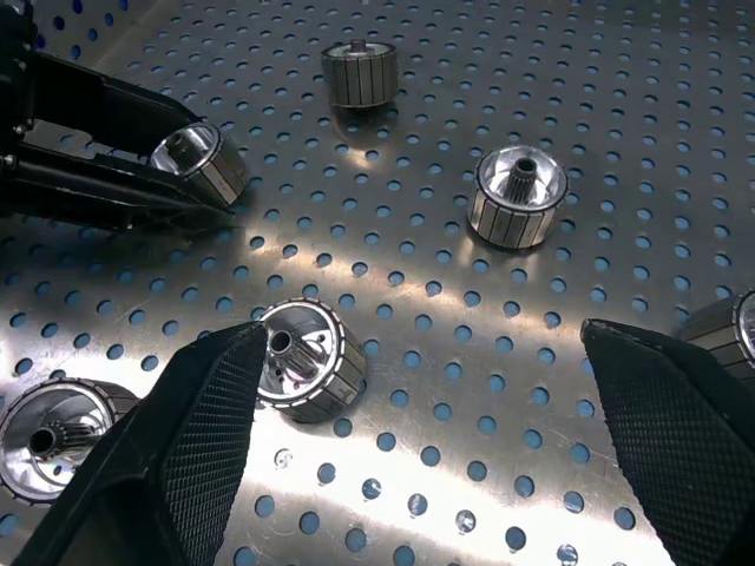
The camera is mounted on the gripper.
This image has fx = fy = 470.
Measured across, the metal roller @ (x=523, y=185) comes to 0.032 meters.
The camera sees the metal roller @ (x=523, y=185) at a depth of 0.179 meters.
